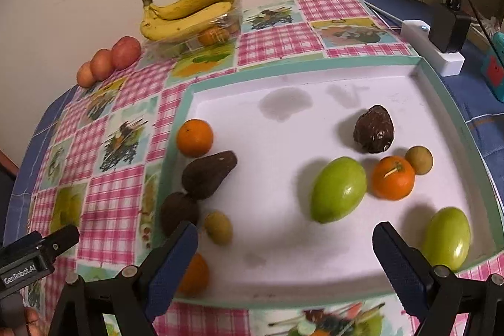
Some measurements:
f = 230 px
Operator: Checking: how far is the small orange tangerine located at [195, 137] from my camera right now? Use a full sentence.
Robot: The range from the camera to the small orange tangerine located at [195, 137] is 205 millimetres.
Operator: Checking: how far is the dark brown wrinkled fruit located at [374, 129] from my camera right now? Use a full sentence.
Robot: The range from the camera to the dark brown wrinkled fruit located at [374, 129] is 177 millimetres.
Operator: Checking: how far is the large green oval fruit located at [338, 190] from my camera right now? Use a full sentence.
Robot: The range from the camera to the large green oval fruit located at [338, 190] is 154 millimetres.
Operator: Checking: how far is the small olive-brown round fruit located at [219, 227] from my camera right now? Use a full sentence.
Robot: The range from the camera to the small olive-brown round fruit located at [219, 227] is 170 millimetres.
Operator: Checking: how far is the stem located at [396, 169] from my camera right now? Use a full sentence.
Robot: The range from the camera to the stem located at [396, 169] is 155 millimetres.
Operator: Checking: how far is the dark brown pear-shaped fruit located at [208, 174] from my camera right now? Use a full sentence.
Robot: The range from the camera to the dark brown pear-shaped fruit located at [208, 174] is 186 millimetres.
